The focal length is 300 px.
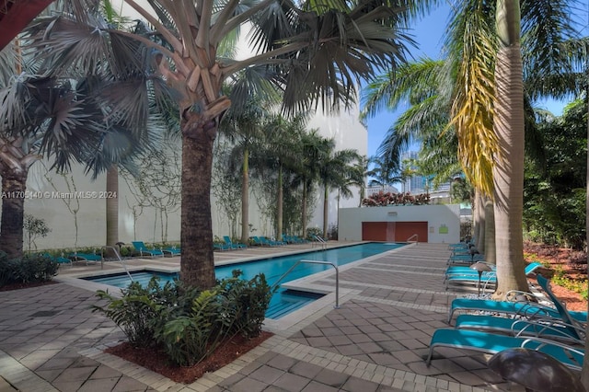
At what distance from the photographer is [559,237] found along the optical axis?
14.2m

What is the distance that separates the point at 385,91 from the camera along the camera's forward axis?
10219mm

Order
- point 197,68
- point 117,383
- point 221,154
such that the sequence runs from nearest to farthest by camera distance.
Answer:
point 117,383
point 197,68
point 221,154

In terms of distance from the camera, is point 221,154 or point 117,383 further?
point 221,154

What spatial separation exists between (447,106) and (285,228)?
716 inches

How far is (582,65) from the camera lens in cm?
768

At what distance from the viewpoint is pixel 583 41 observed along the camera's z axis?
7605mm

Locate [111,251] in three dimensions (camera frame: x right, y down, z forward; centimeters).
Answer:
(-746, 227, 1227)

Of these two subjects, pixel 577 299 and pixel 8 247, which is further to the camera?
pixel 8 247

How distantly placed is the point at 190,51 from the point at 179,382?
3.82 m

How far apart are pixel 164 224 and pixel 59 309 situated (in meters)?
11.3

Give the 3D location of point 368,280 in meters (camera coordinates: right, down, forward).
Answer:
(1.99, 2.26, 8.05)

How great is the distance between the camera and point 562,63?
7.07m

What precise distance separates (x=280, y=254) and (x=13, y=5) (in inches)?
513

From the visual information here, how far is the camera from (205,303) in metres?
3.21

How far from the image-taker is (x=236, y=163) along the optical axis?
18672 mm

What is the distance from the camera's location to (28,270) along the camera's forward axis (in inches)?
278

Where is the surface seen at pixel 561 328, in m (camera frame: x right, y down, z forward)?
(3.37, 1.68, 3.79)

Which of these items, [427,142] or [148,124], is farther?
[427,142]

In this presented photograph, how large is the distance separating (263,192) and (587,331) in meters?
21.1

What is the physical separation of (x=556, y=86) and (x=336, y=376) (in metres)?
9.51

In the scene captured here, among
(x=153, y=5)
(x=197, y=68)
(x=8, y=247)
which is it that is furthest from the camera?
(x=8, y=247)

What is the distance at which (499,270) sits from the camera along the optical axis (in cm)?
532
